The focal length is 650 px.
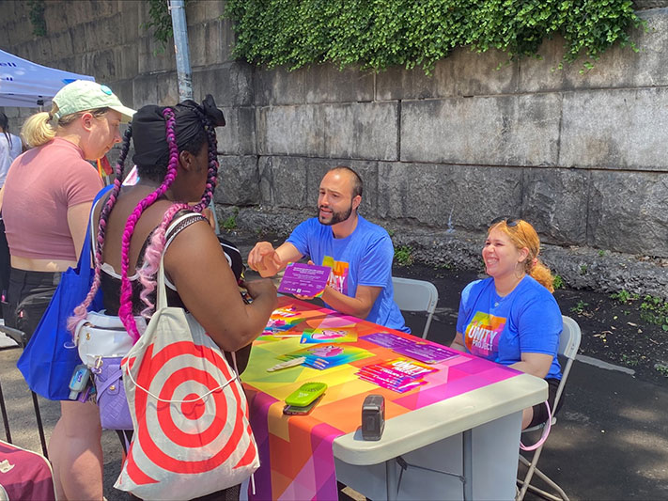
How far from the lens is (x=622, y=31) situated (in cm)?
529

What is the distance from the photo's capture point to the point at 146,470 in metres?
1.78

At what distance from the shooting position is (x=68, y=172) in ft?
9.48

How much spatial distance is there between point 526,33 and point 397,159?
81.6 inches

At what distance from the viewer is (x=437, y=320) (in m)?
5.45

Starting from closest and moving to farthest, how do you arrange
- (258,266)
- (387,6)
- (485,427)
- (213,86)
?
(485,427), (258,266), (387,6), (213,86)

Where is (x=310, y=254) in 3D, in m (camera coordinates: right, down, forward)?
(-0.14, 0.02, 3.84)

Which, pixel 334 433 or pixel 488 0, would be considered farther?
pixel 488 0

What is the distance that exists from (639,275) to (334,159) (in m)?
3.99

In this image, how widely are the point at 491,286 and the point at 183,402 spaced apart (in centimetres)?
172

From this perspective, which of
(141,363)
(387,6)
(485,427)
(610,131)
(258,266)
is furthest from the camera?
(387,6)

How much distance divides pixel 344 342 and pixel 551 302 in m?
0.92

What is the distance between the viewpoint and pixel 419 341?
2.73m

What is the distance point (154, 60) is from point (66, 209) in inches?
331

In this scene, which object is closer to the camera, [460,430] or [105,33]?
[460,430]

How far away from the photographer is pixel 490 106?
21.1 feet

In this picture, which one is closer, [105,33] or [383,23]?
[383,23]

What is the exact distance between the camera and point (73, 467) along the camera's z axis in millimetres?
2488

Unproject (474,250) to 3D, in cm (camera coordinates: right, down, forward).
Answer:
(143, 0, 660)

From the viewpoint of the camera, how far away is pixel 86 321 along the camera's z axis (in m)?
2.11

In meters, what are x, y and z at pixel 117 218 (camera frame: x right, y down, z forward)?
(-0.68, -0.10, 2.02)

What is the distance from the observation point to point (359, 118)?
306 inches

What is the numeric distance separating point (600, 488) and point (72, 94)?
3.10 metres
